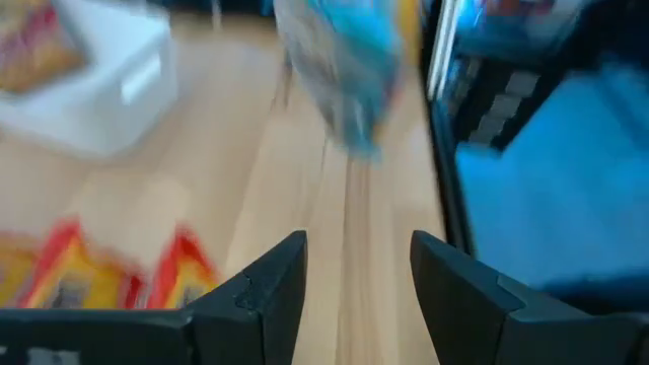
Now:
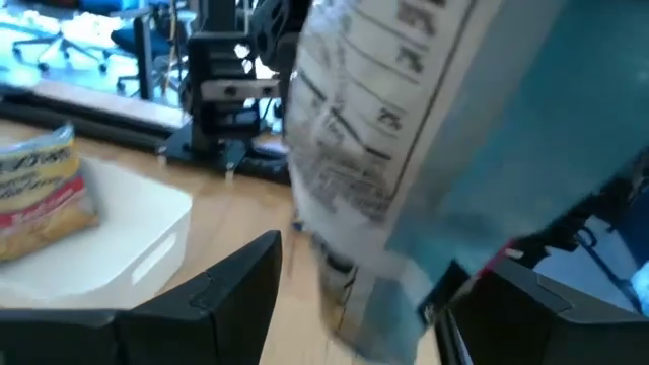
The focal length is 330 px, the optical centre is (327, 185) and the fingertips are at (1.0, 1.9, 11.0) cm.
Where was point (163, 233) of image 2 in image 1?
[142, 47]
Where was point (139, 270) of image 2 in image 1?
[128, 84]
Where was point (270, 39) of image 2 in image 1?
out of view
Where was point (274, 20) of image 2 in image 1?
out of view
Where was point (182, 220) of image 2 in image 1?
[160, 42]
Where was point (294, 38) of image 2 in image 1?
out of view
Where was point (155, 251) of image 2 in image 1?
[141, 67]
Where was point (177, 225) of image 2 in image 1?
[157, 46]
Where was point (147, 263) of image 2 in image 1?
[135, 77]
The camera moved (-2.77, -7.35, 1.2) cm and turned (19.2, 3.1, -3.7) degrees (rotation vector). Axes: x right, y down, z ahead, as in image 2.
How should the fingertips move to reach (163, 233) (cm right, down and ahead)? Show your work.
Match in image 1: (142, 47)
Lens distortion: small
With the camera's turn undone = (142, 47) rotated by (-19.2, -3.1, 3.7) degrees = (140, 151)
Shift in y = 151 - 233 = -82 px
Pixels from centre = 151 - 185 = -34 px
Depth = (focal length × move down - pixels from centre × move ahead) / shift = (330 × (-7.35) - (-34) × 1.2) / (-82) = (-2425.5 - (-40.8)) / (-82) = -2384.7 / (-82) = 29.1 cm
Right of the camera ≈ -14.6 cm
Down from the camera ≈ 4.3 cm
From the fingertips = (right, down, depth) - fingertips = (-14.6, 4.3, 29.1) - (1.0, 1.9, 11.0) = (-15.6, 2.4, 18.1) cm
Between the fingers? no
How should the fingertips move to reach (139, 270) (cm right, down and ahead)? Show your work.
Match in image 1: (128, 84)
Lens distortion: small
With the camera's turn undone = (128, 84) rotated by (-19.2, -3.1, 3.7) degrees = (117, 183)
Shift in y = 183 - 270 = -87 px
Pixels from centre = 183 - 185 = -2 px
Depth = (focal length × move down - pixels from centre × move ahead) / shift = (330 × (-7.35) - (-2) × 1.2) / (-87) = (-2425.5 - (-2.4)) / (-87) = -2423.1 / (-87) = 27.9 cm
Right of the camera ≈ -16.1 cm
Down from the camera ≈ 7.2 cm
From the fingertips = (right, down, depth) - fingertips = (-16.1, 7.2, 27.9) - (1.0, 1.9, 11.0) = (-17.1, 5.3, 16.9) cm
Between the fingers? no
